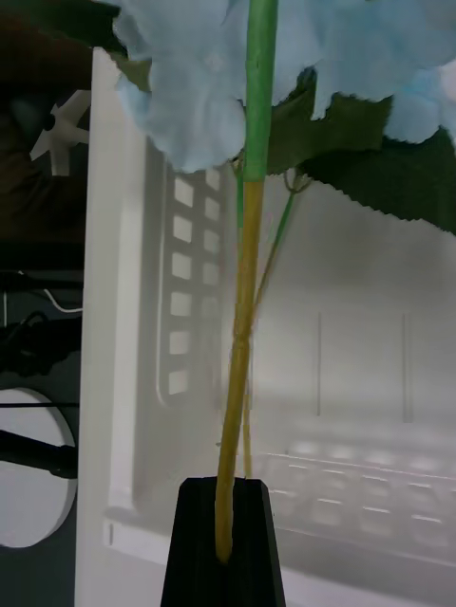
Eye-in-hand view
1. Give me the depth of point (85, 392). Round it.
Depth: 36 centimeters.
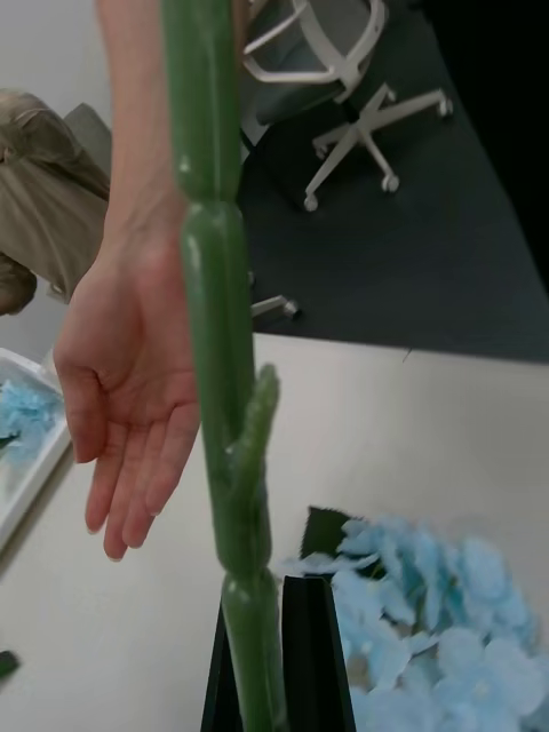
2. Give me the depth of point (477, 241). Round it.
Depth: 143 centimeters.
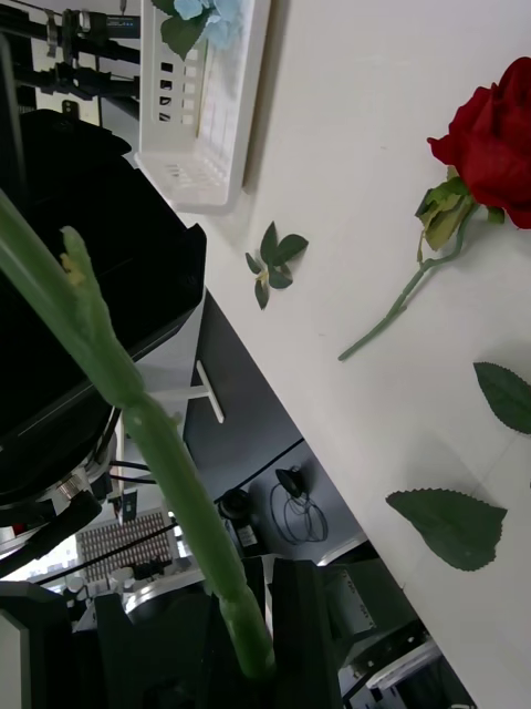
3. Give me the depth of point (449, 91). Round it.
Depth: 33 centimeters.
